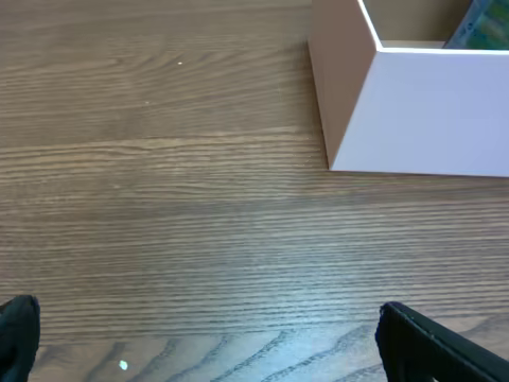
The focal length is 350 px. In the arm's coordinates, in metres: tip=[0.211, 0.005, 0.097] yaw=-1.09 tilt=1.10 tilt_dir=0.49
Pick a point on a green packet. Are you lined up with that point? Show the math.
Green packet: pixel (496, 22)
Spot straight below the gripper: (213, 378)
Gap right in the image ≈ 0.220 m
Gap up in the image ≈ 0.236 m
Image right, in the arm's axes = (cos(yaw), sin(yaw)) = (cos(-1.09), sin(-1.09)) = (0.462, -0.887)
Image up, in the arm's axes = (-sin(yaw), cos(yaw)) = (0.887, 0.462)
Move = gap right · image right + gap up · image up = 0.220 · (0.462, -0.887) + 0.236 · (0.887, 0.462) = (0.311, -0.086) m
Target = tip + move = (0.211, 0.005) + (0.311, -0.086) = (0.522, -0.081) m
Length of the move = √(0.311² + (-0.086)²) = 0.323 m
Lined up (within 0.02 m)? 0.323 ≥ 0.02, so no
